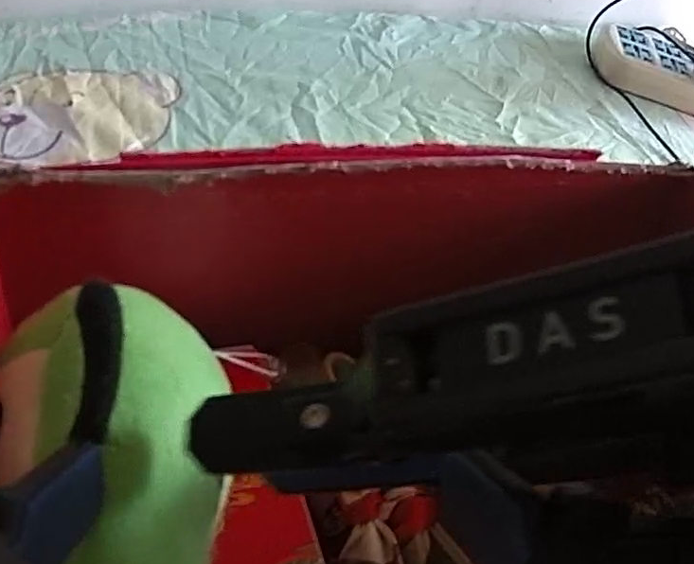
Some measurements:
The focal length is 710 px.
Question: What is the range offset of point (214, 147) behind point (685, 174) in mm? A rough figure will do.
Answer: 167 millimetres

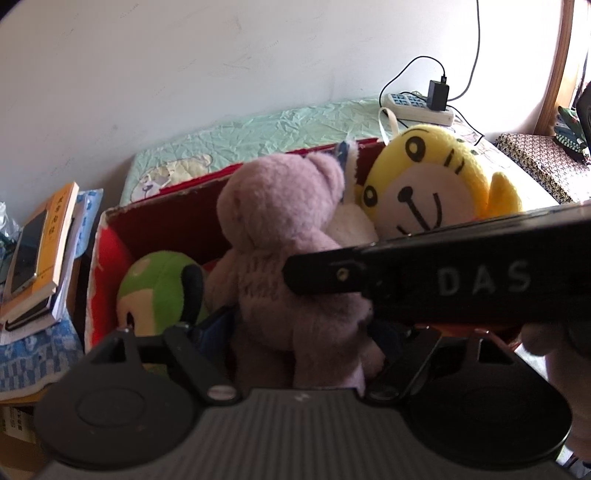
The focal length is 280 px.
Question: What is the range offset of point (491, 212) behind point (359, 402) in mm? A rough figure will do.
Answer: 91 millimetres

